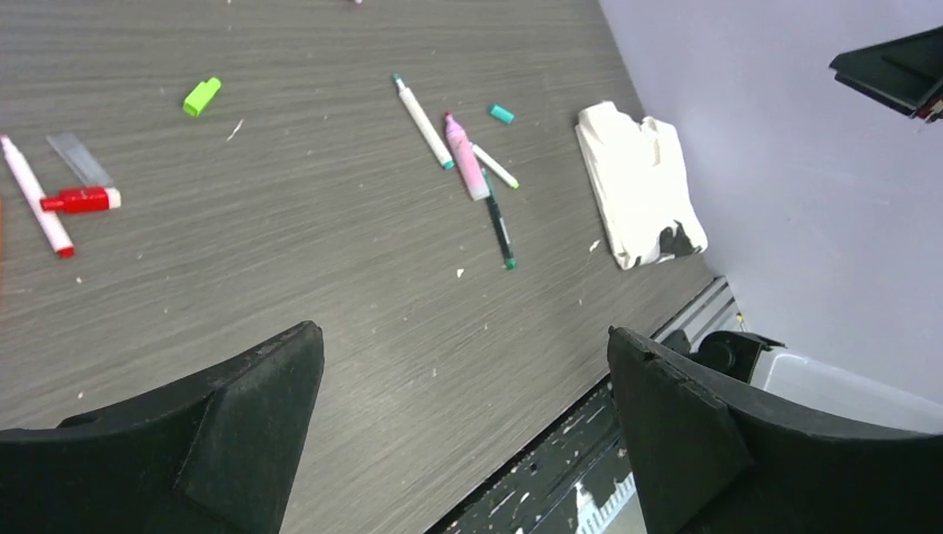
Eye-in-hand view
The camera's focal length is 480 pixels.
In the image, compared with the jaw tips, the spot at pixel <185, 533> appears lower.
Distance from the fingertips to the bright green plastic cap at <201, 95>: 340 mm.
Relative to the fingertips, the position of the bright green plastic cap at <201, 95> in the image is higher.
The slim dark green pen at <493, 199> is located 405 mm from the end effector's fingertips.
